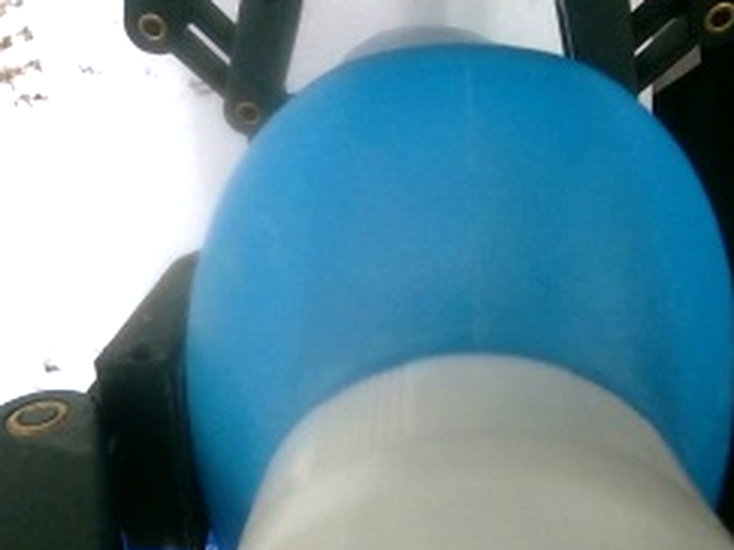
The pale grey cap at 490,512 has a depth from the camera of 4.7 cm.
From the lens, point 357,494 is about 5.0 cm away.
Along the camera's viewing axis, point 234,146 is 25.0 cm out.
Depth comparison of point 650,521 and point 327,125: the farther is point 327,125.
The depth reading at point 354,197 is 7.0 cm.
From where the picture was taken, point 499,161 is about 7.0 cm away.
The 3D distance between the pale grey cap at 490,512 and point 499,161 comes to 3.7 cm.
